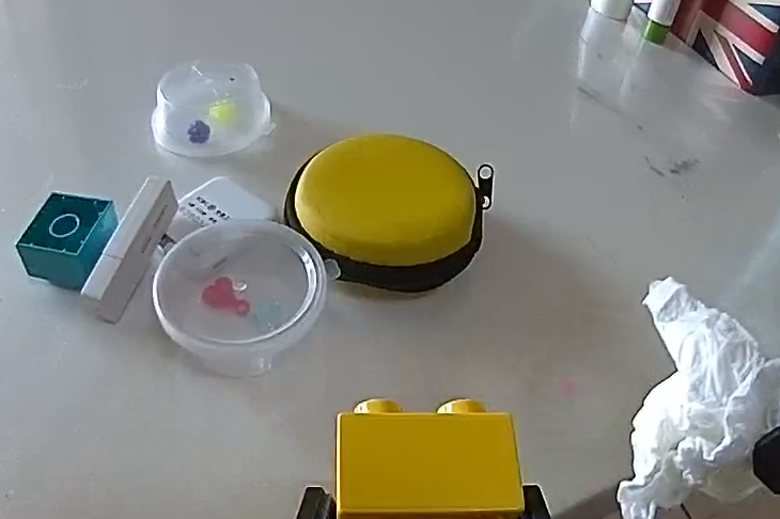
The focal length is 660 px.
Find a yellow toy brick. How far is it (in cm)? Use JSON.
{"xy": [423, 482], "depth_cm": 11.0}
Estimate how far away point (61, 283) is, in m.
0.232
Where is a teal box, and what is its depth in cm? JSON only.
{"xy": [65, 236], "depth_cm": 22.6}
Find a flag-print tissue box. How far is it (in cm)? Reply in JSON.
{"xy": [747, 1], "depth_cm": 38.2}
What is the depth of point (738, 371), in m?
0.143
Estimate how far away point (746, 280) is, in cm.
29.5
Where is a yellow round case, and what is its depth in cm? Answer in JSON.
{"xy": [384, 209], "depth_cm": 24.4}
